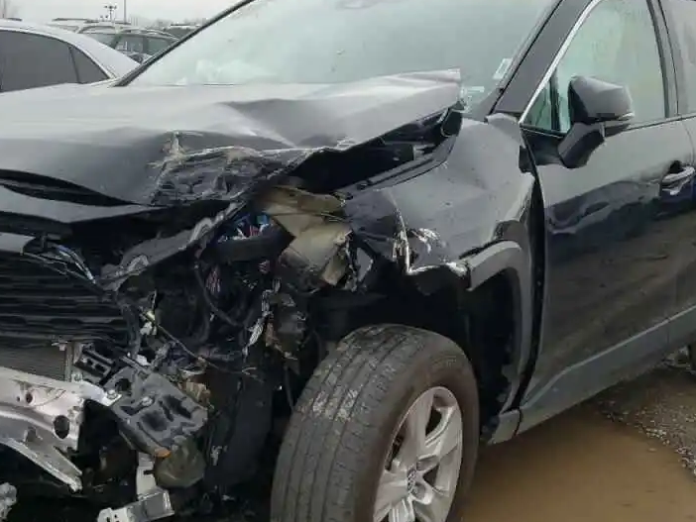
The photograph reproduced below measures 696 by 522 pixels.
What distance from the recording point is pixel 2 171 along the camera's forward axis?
2563mm

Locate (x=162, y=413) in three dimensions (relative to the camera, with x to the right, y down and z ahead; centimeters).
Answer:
(-44, 36, 241)

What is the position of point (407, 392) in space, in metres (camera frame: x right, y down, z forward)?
(0.16, 0.35, 2.72)

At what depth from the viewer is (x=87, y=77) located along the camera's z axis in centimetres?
692

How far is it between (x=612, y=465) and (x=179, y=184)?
102 inches

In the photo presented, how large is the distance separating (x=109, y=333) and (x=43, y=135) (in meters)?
0.63

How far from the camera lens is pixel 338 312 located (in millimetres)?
2880

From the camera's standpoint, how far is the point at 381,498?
2.78 m

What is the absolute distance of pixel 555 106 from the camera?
11.5 feet

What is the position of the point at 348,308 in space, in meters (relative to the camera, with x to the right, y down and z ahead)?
(0.00, 0.13, 2.89)

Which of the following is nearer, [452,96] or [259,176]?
[259,176]

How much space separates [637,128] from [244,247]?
1923 mm

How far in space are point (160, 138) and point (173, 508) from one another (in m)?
0.94

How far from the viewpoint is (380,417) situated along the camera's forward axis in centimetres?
265

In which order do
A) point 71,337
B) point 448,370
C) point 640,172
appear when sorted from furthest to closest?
point 640,172 → point 448,370 → point 71,337

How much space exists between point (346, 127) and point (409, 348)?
2.03 feet

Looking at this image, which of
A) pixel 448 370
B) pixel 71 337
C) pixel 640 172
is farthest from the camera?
pixel 640 172

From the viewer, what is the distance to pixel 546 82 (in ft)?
11.4

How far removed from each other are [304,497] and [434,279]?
26.7 inches

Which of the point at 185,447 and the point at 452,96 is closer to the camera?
the point at 185,447

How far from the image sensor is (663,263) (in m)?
4.05

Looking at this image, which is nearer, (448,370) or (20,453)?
(20,453)

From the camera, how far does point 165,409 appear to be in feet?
7.91
